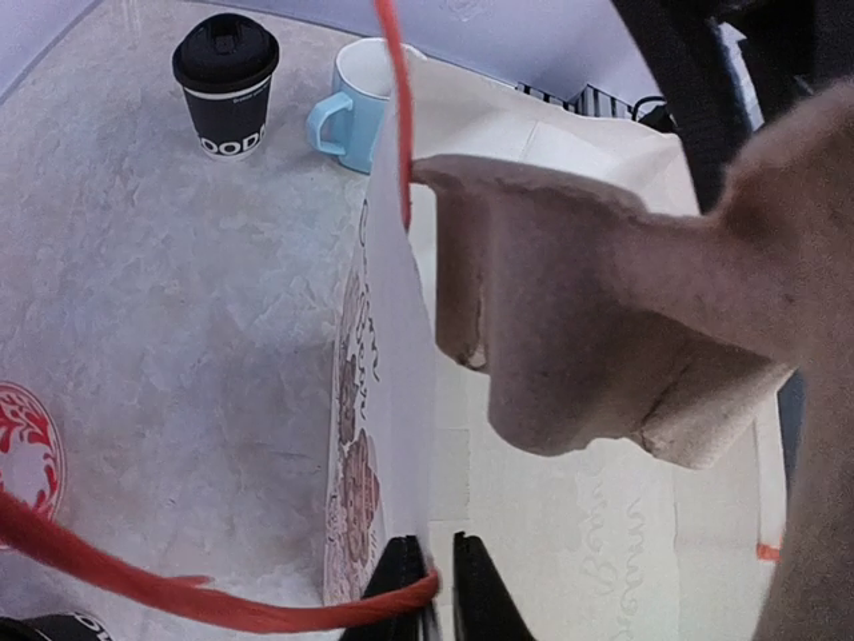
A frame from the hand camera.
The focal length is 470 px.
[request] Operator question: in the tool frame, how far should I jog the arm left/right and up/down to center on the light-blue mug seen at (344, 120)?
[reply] Left: 0.068 m, up: 0.077 m.
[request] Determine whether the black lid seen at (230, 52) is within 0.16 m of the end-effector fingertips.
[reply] No.
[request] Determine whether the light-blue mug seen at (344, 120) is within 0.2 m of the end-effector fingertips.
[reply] No.
